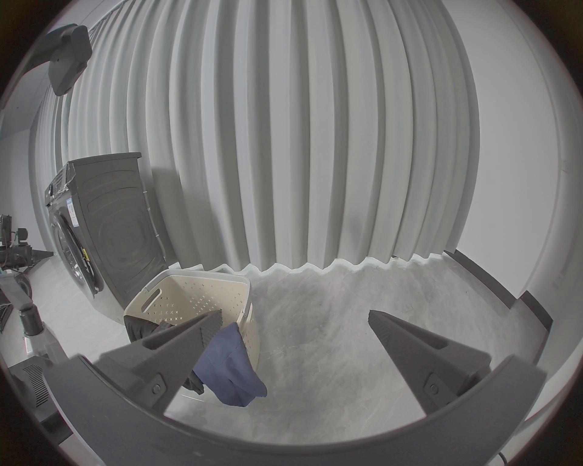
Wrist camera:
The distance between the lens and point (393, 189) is 32.8 in.
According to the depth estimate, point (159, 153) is 27.6 in from the camera.
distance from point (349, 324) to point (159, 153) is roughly 54.8 in
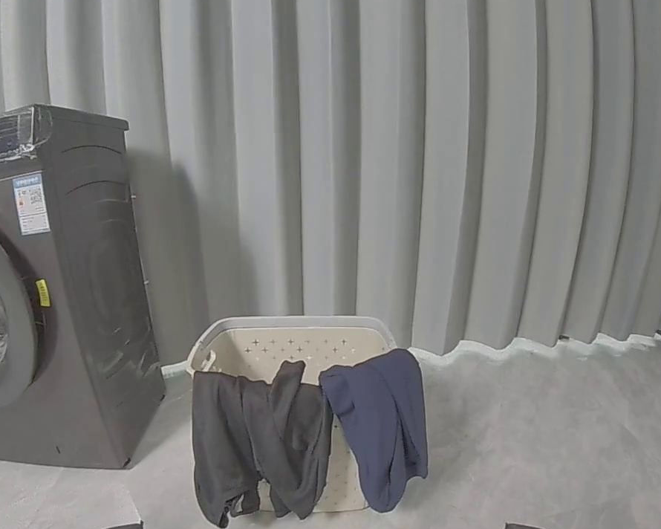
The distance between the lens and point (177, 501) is 28.3 in.
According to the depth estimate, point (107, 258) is 33.3 in from the camera.
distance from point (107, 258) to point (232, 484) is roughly 23.7 in
